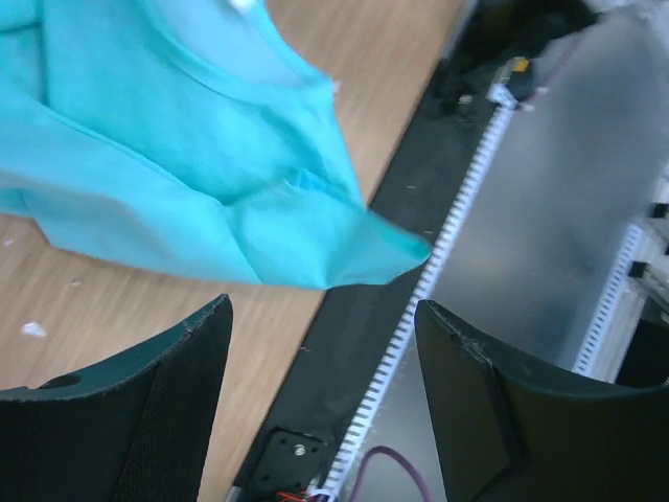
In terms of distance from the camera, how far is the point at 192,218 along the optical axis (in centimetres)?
27.6

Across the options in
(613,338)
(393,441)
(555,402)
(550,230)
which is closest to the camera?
(555,402)

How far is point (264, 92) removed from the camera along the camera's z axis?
0.985 feet

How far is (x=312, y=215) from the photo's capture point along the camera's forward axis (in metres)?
0.316

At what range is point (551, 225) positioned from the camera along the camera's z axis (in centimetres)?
59.3

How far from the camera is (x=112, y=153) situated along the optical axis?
0.275 m

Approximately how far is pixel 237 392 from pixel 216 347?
309mm

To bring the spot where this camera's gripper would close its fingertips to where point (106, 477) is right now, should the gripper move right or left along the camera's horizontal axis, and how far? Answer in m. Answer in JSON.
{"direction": "left", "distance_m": 0.034}

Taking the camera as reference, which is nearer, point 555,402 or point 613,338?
point 555,402

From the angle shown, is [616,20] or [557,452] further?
[616,20]

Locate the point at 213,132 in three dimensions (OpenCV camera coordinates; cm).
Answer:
(-9.2, -9.1, 30.8)

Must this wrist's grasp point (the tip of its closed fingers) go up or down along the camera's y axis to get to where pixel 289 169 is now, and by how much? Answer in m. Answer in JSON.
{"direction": "up", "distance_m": 0.084}

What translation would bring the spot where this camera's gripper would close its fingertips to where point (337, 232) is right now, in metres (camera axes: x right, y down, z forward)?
(0.005, -0.034, 0.174)

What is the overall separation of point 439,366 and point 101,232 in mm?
271

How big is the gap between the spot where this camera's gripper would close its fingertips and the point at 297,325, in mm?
289

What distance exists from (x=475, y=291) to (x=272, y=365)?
0.281 metres

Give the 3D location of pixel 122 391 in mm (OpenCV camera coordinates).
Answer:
(-36, 24, 69)

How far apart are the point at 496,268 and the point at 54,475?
556 millimetres

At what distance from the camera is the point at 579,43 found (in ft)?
1.916

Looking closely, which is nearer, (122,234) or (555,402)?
(555,402)

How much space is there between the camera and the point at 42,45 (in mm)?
294

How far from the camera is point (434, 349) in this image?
0.405ft

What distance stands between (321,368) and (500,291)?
0.275 meters

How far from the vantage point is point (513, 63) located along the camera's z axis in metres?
0.527

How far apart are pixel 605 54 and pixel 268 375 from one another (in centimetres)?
66.8

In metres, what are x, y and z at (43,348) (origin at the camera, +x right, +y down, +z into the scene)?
(-0.237, 0.077, 0.329)

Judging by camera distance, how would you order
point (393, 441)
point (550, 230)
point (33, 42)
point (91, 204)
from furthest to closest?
point (550, 230) → point (393, 441) → point (33, 42) → point (91, 204)
